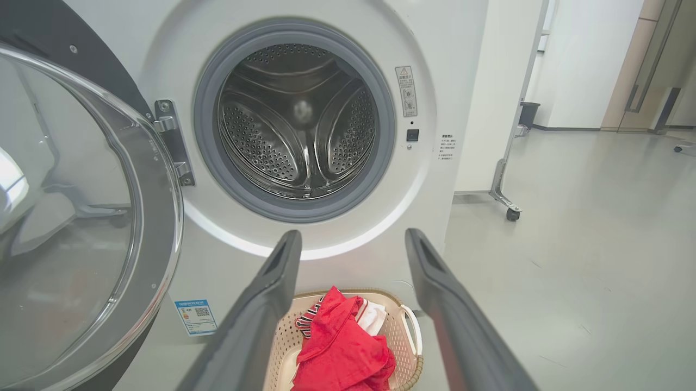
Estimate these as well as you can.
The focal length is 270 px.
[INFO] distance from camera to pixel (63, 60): 9 in
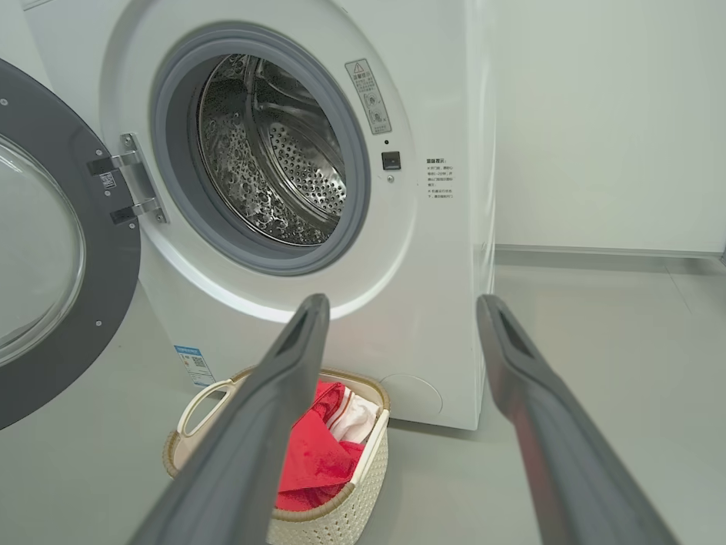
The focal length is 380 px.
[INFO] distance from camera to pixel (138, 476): 26 in
